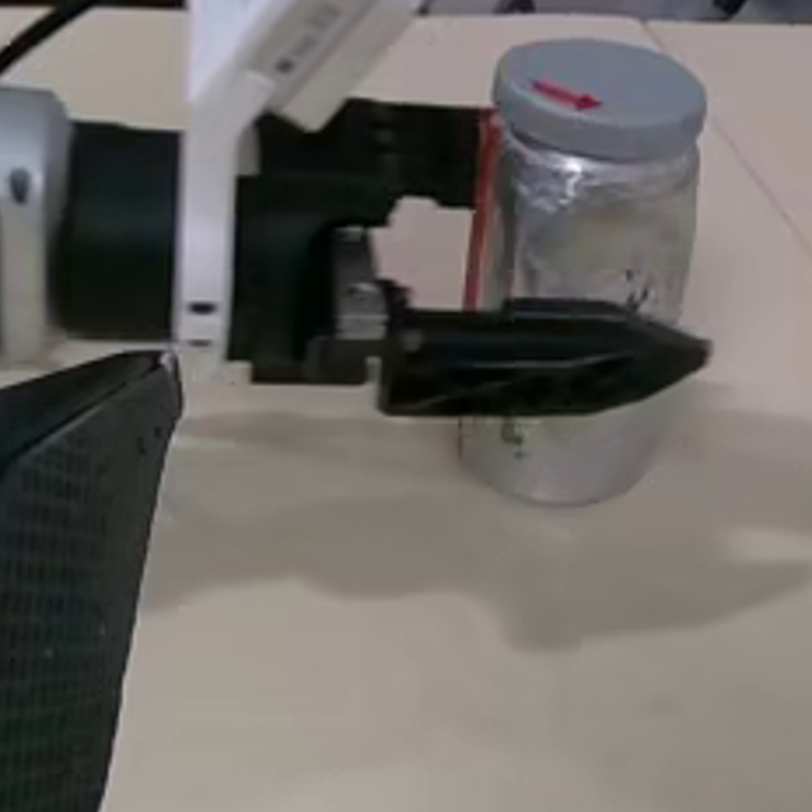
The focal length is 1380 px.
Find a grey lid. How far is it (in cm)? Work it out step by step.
Pixel: (621, 103)
Edge pixels: (494, 84), (705, 114)
Size in pixels = √((705 − 494)² + (114 − 84)²) = 213 px
True size ≈ 4.7 cm
Depth = focal length × true size / size in pixels = 1380 × 4.7 / 213 = 30.5 cm
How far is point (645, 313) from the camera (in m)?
0.326
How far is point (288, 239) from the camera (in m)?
0.280
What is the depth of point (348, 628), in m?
0.298
